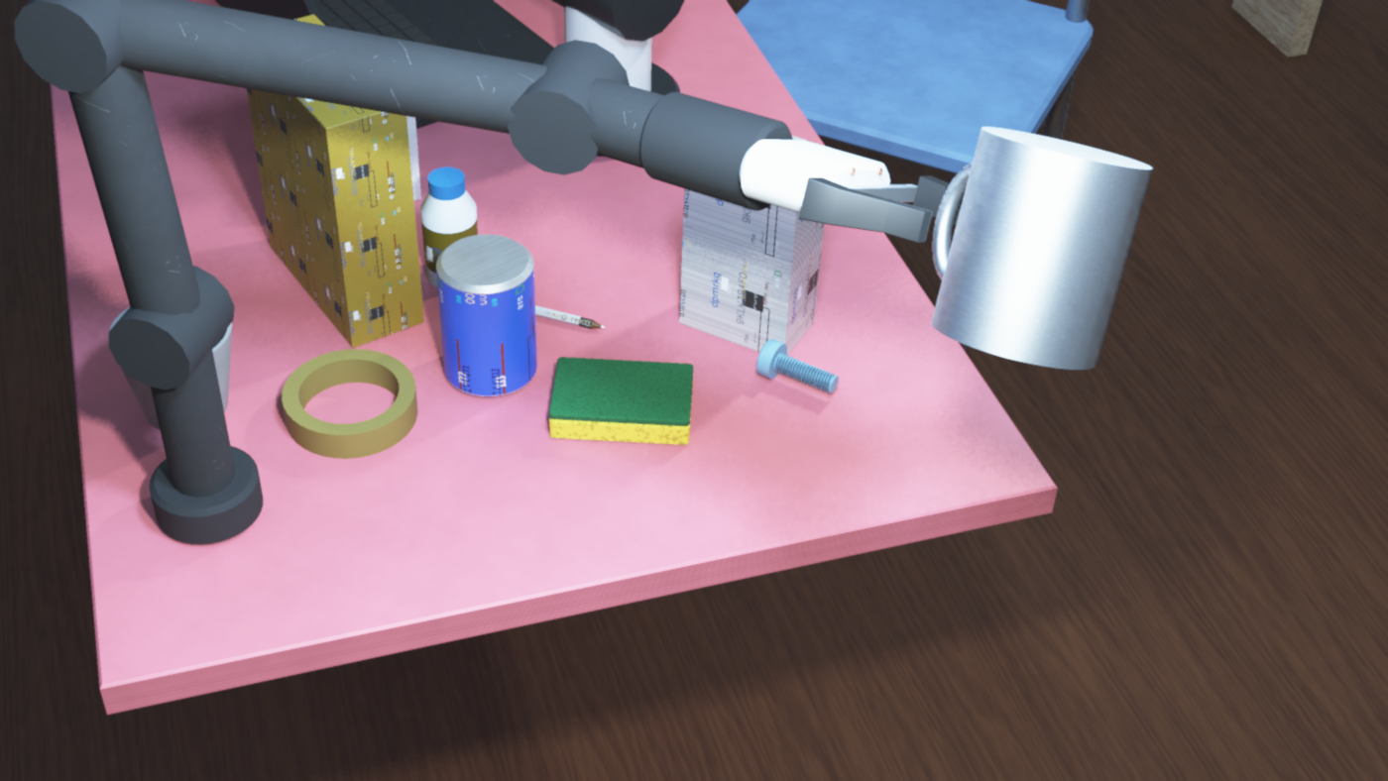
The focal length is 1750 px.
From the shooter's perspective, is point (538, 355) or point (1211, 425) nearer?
point (538, 355)

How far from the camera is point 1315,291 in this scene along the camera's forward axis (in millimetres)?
2672

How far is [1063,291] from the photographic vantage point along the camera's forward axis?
0.880 meters

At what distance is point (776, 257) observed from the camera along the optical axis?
1.359 meters

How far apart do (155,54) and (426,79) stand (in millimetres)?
155

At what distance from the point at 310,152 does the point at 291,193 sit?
8.8 cm

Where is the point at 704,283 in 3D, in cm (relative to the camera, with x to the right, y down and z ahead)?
(0.8, -8.6, 141.3)

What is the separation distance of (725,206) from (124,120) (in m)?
0.483

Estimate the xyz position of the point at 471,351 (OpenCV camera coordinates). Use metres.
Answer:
(-0.171, -0.030, 1.341)

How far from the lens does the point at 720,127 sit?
0.988 m

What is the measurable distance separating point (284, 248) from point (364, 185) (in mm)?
183

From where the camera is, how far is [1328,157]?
296.4cm

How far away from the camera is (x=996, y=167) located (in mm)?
883

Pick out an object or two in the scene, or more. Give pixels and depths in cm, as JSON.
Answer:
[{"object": "can", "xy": [487, 314], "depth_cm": 131.6}]

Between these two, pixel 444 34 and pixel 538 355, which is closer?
pixel 538 355

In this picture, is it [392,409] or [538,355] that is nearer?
[392,409]

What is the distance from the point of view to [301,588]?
121.5cm

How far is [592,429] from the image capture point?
1.331m
